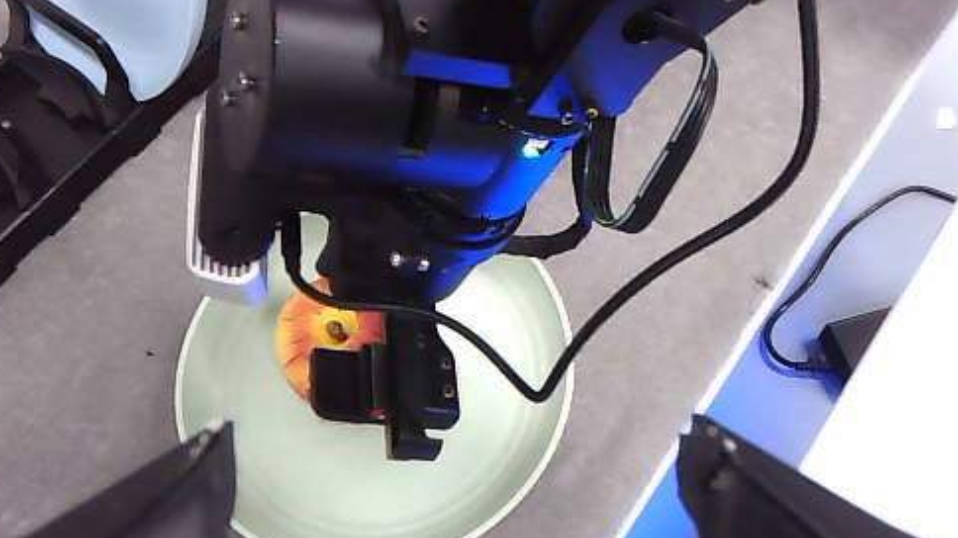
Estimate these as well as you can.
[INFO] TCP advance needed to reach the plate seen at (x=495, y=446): 27 centimeters
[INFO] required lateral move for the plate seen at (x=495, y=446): right
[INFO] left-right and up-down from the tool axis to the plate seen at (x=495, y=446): 2 centimeters to the right; 17 centimeters down
